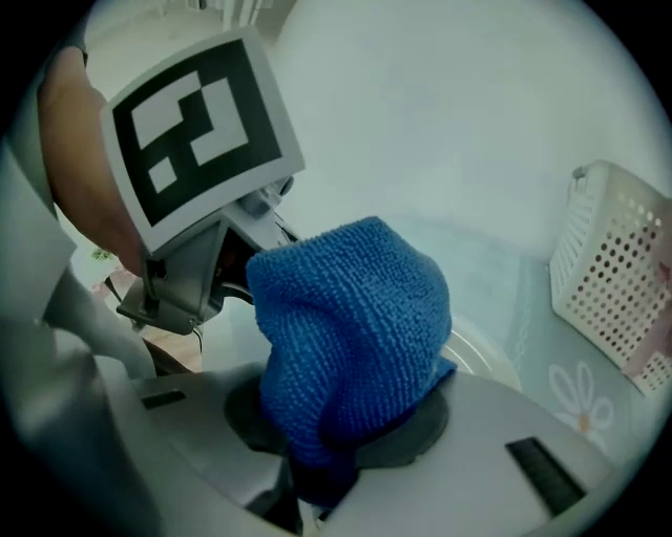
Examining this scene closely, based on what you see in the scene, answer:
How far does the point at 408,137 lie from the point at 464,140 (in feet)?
0.632

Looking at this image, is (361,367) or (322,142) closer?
(361,367)

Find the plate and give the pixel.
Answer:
[478,355]

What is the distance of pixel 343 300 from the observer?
0.052m

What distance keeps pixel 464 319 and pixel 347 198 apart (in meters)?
0.758

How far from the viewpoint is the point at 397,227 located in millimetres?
467

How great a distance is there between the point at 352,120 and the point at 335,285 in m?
0.847

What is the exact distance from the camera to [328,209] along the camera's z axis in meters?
0.838

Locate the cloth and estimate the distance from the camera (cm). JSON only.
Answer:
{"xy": [352, 314], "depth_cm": 5.1}

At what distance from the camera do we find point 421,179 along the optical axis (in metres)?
0.458

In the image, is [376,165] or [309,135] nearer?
[376,165]

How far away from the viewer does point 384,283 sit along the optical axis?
5.5cm

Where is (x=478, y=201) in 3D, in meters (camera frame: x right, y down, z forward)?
(0.387, -0.179, 0.333)

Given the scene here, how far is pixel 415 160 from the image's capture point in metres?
0.447

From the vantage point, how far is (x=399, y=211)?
0.581 metres

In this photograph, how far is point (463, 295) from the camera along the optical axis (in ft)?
0.639

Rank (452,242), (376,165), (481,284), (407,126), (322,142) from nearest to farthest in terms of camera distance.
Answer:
(481,284)
(452,242)
(407,126)
(376,165)
(322,142)

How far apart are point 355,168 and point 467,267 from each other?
64.3 cm

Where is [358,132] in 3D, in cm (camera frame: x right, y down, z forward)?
(9.3, -58.8, 56.9)
